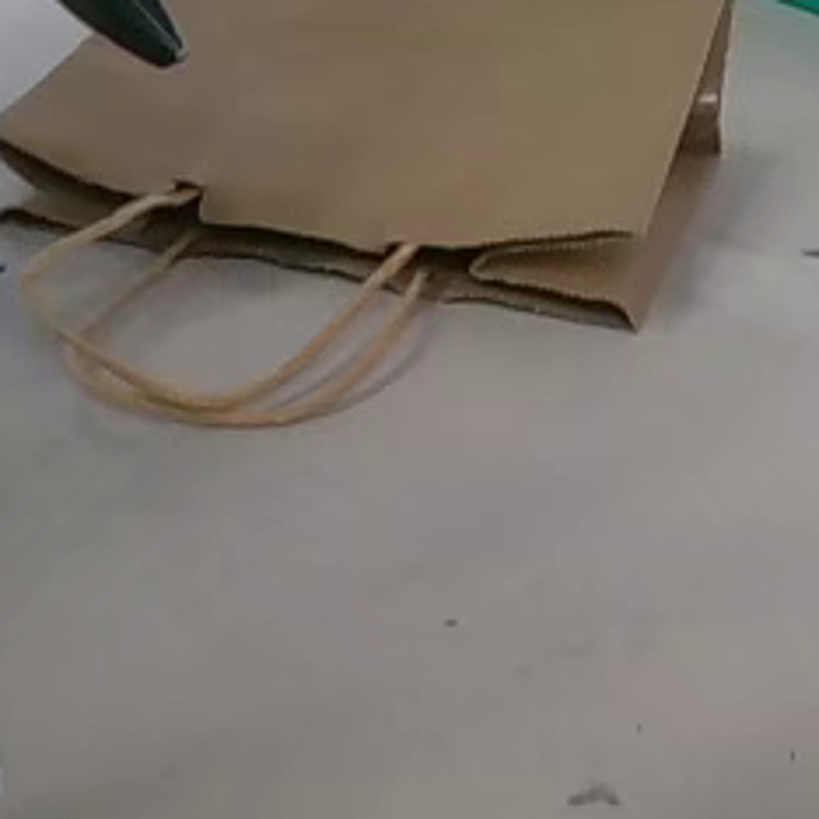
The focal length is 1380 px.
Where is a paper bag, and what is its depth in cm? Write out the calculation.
Position in the image: (449, 127)
Edges: (28, 179), (693, 194)
Size in the image = √((693 − 28)² + (194 − 179)²) = 665 px
True size ≈ 19.8 cm
Depth = focal length × true size / size in the image = 1380 × 19.8 / 665 = 41.1 cm
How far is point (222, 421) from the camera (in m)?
0.311
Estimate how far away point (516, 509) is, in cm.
28.7
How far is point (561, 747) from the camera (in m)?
0.232
